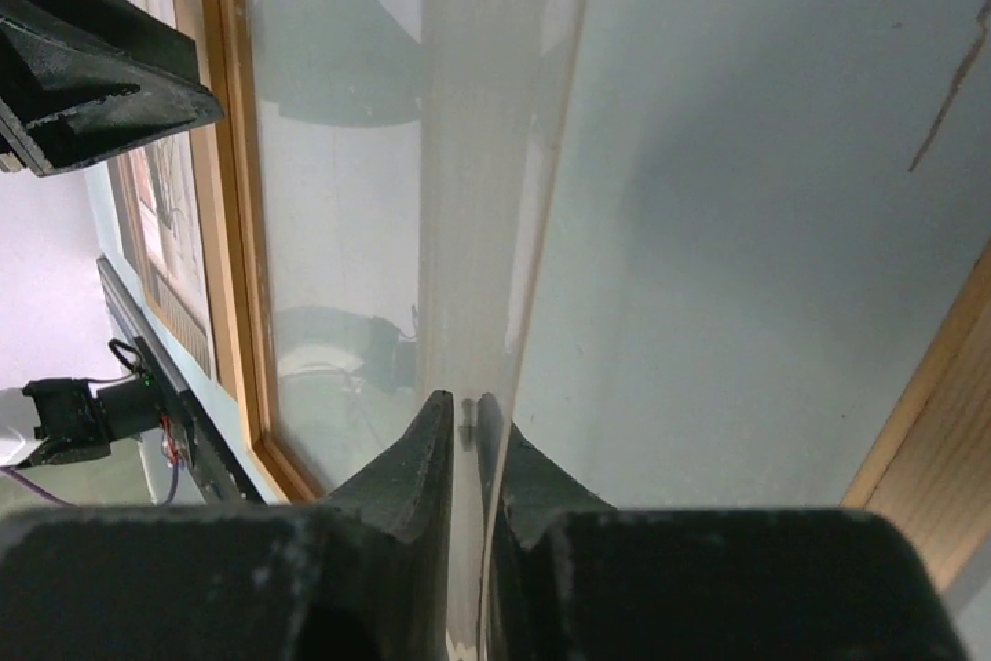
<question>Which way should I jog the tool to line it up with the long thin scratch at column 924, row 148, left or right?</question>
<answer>right</answer>
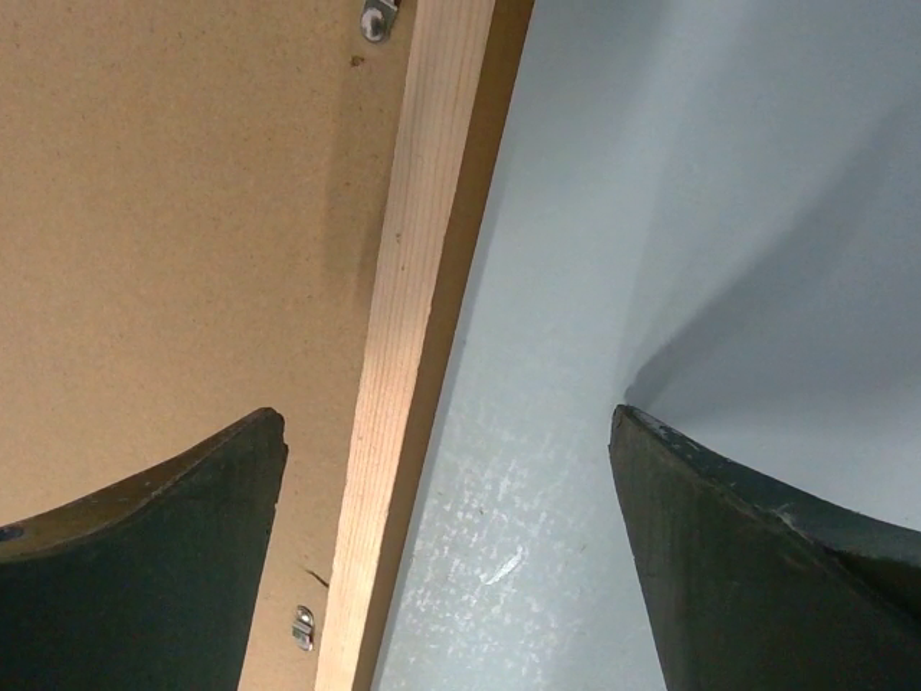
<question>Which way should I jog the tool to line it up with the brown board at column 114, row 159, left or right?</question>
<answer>left</answer>
